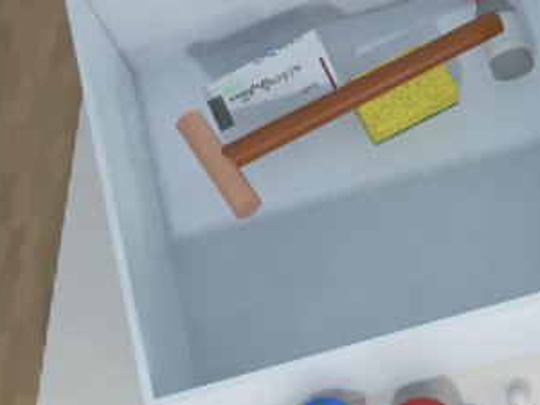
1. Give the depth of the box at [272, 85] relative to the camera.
roughly 109.1 centimetres
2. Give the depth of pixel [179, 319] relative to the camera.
roughly 111.0 centimetres
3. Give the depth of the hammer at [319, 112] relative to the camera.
roughly 104.7 centimetres
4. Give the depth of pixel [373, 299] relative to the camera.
roughly 111.4 centimetres
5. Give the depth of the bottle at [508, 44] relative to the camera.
roughly 113.2 centimetres
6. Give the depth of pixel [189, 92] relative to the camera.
roughly 121.1 centimetres
